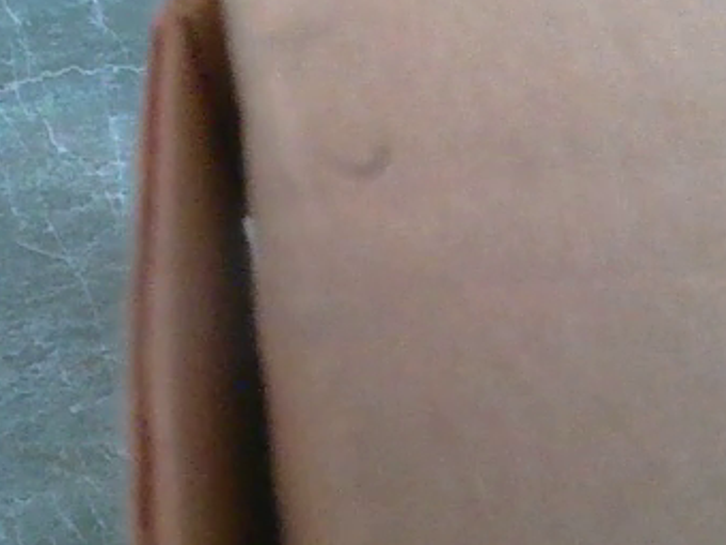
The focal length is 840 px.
How far does the camera sit from point (133,287), in mm? Digits only.
152

distance from camera to point (107,191), in mm? Digits only.
156

In this picture, how far from the camera is point (77,191), in mm? Digits only.
152

Say how far point (16,184) is from point (120,349). (Unit: mm) Digits only.
35

Tell me the distance from the camera to point (118,56). (Unit: mm) Digits only.
158

Find the distance between point (120,349) and the camera. (Unit: mm) Digits only.
157

Can you tell how far point (20,28) is from the camera, in mm? Digits only.
146

